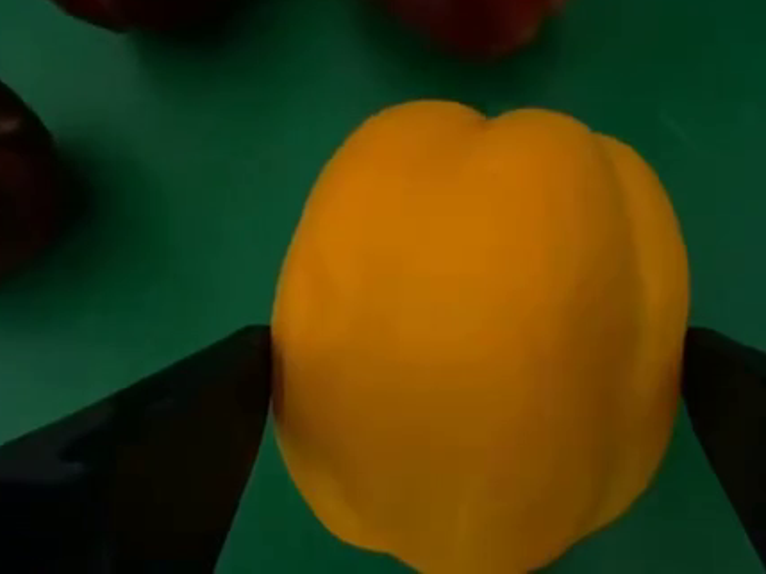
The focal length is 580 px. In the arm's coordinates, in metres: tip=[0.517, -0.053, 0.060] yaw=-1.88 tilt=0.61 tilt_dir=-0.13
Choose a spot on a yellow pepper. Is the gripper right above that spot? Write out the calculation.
Yellow pepper: at (482, 333)
Going straight down, the gripper lands at: (487, 358)
Error right in the image: about 0.000 m
Error up in the image: about 0.002 m
Image right, in the arm's axes = (cos(yaw), sin(yaw)) = (cos(-1.88), sin(-1.88)) = (-0.304, -0.953)
Image up, in the arm's axes = (-sin(yaw), cos(yaw)) = (0.953, -0.304)
Move = error right * image right + error up * image up = 0.000 * (-0.304, -0.953) + 0.002 * (0.953, -0.304) = (0.002, -0.001) m
Target = tip + move = (0.517, -0.053) + (0.002, -0.001) = (0.519, -0.054) m
Distance to move = sqrt(0.002^2 + (-0.001)^2) = 0.002 m
Lined up (within 0.02 m)? 0.002 < 0.02, so yes
